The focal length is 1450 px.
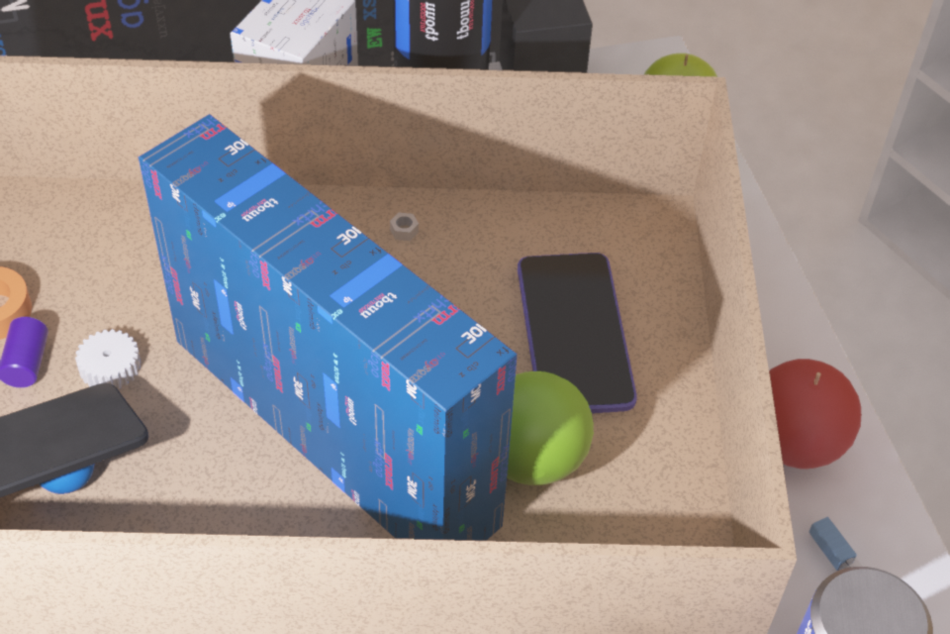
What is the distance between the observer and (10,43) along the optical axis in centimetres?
146.5

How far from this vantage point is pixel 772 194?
7.780 feet

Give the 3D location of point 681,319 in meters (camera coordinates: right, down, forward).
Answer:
(0.152, 0.002, 1.063)

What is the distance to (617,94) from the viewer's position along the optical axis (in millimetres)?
1062

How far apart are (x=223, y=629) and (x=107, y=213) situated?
381 millimetres

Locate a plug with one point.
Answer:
(833,544)

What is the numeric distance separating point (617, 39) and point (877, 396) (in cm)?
85.5

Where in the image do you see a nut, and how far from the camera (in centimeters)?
[403, 221], 111.0 centimeters

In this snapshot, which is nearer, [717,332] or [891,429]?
[717,332]

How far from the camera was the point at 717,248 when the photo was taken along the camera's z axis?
1030 millimetres

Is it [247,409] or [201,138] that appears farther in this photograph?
[247,409]

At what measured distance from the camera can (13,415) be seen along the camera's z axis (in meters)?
0.941

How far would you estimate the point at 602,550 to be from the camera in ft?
2.640

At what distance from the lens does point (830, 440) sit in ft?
3.089

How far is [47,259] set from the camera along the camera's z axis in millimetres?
1082

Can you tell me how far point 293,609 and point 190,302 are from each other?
0.231 m

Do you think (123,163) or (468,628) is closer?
(468,628)

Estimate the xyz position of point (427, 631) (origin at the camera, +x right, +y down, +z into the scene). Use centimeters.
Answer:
(-2.8, 19.0, 87.6)

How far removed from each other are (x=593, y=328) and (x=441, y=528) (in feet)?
0.770
